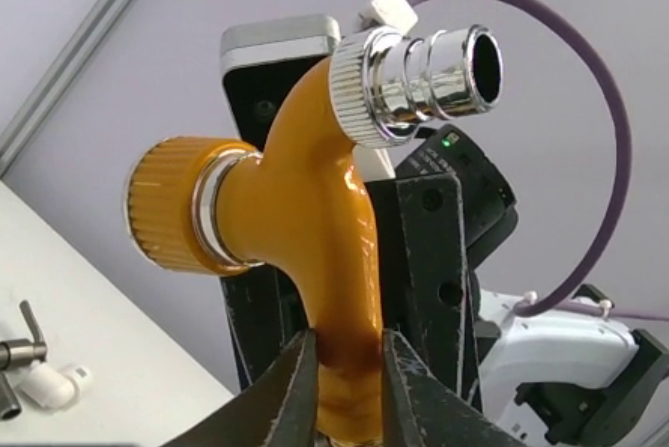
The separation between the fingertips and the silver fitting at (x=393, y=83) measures six centimetres.
